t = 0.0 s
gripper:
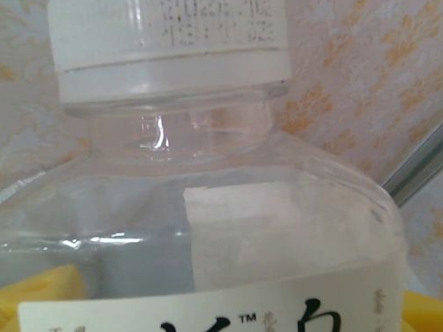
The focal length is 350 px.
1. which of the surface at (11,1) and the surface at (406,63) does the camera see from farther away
It's the surface at (406,63).
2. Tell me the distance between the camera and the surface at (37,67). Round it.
That's 0.14 m.
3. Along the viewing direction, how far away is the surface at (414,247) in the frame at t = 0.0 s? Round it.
The surface at (414,247) in the frame at t = 0.0 s sits about 0.52 m away.
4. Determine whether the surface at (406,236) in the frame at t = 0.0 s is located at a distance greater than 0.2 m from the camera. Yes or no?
yes
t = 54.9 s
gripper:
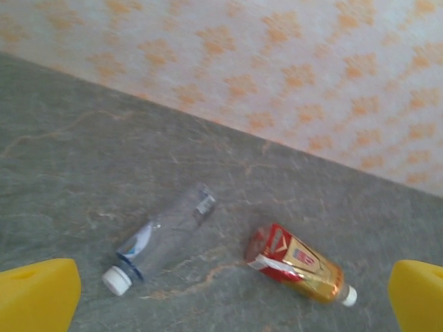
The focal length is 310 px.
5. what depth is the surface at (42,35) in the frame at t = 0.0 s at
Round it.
I'd say 0.13 m.
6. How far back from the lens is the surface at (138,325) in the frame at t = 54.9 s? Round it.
Depth: 0.39 m.
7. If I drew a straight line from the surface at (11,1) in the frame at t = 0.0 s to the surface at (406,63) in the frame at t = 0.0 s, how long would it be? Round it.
Approximately 0.27 m.
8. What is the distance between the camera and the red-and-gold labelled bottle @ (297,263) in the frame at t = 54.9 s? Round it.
It's 0.45 m away.
